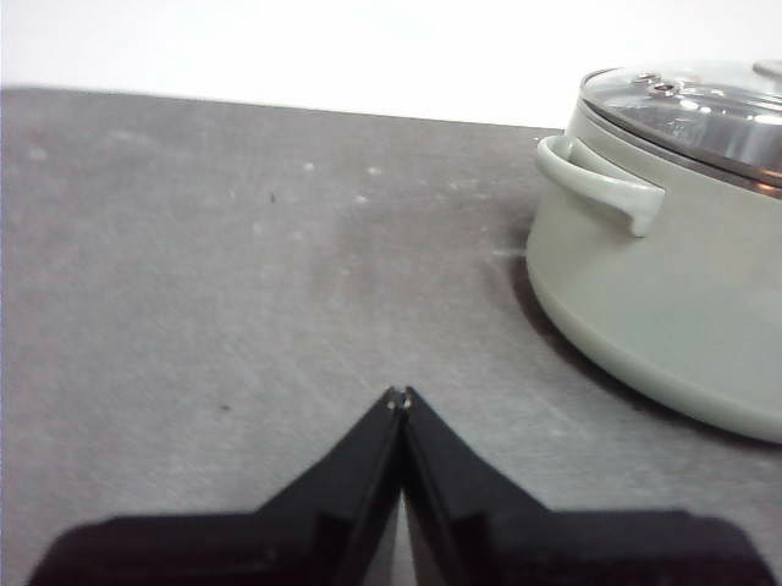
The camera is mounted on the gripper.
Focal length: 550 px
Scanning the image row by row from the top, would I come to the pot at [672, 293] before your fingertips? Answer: yes
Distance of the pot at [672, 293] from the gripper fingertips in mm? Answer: around 183 mm
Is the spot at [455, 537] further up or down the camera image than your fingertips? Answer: down
